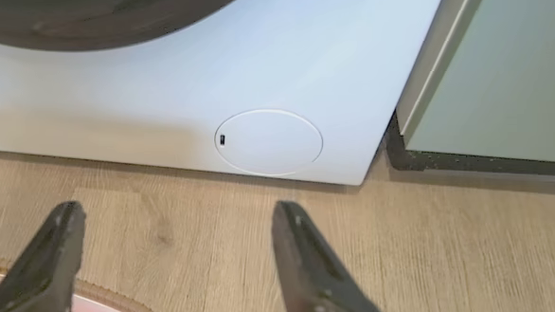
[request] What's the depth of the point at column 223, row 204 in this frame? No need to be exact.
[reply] 57 centimetres
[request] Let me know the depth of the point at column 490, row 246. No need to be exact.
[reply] 58 centimetres
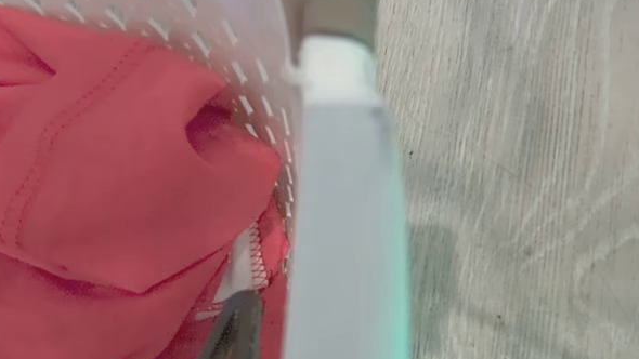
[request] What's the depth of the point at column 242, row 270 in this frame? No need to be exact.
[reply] 14 centimetres
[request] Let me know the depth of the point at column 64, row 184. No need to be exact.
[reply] 12 centimetres
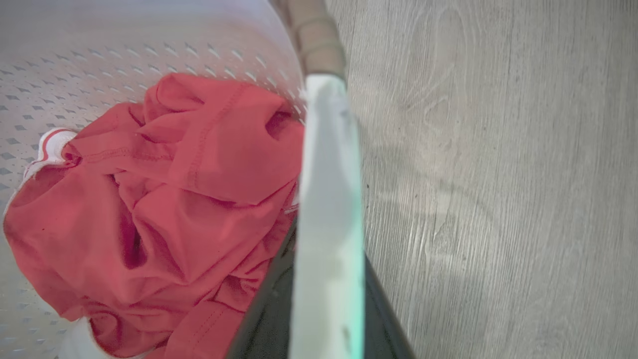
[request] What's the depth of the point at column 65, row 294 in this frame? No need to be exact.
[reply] 17 centimetres
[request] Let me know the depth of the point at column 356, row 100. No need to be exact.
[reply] 30 centimetres
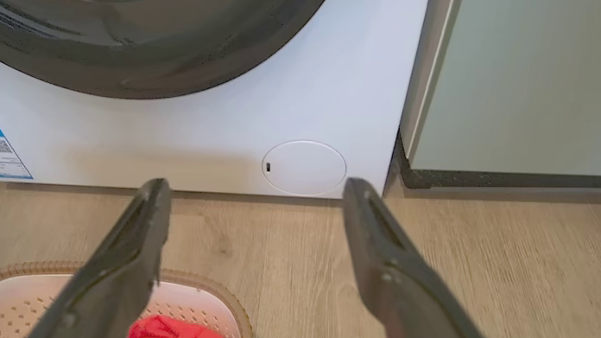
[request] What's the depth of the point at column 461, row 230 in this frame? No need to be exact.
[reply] 65 centimetres
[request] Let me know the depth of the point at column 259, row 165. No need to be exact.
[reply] 58 centimetres
